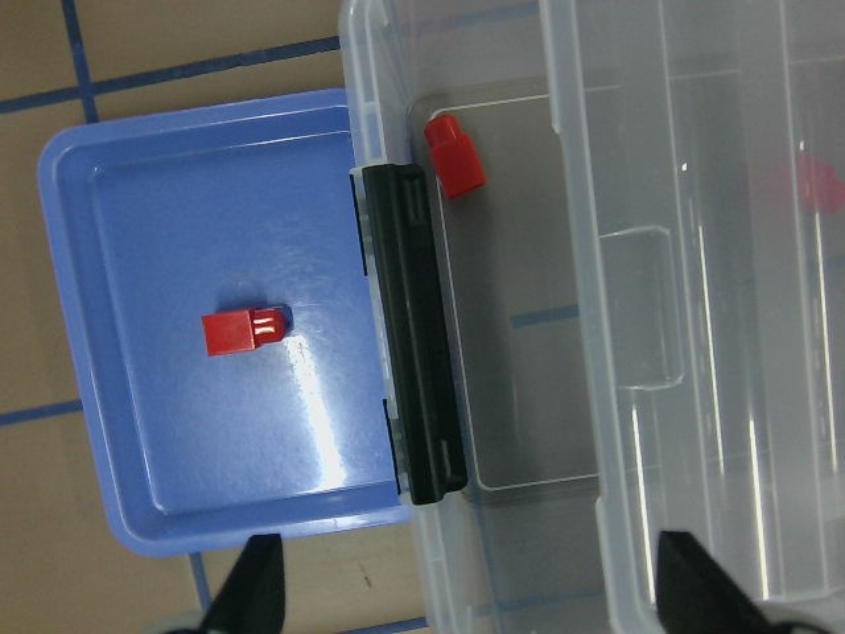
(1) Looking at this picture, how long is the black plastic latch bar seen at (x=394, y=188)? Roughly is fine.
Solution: I'd say 18 cm.
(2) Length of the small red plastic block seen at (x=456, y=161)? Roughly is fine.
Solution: I make the small red plastic block seen at (x=456, y=161) about 6 cm.
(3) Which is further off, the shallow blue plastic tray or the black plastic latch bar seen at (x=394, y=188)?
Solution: I'd go with the shallow blue plastic tray.
